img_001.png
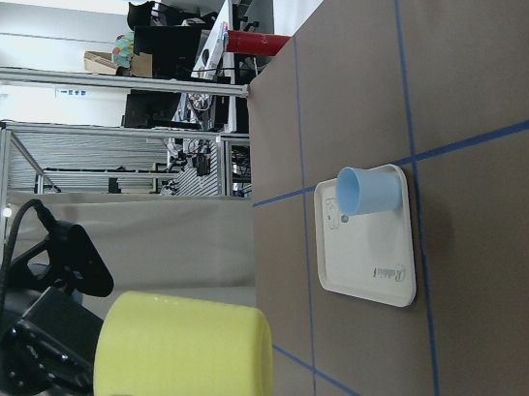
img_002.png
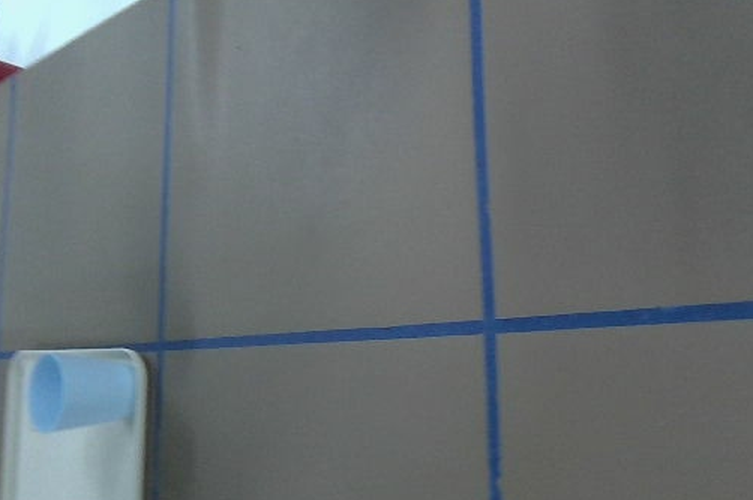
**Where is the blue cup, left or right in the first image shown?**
right

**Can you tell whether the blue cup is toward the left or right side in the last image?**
left

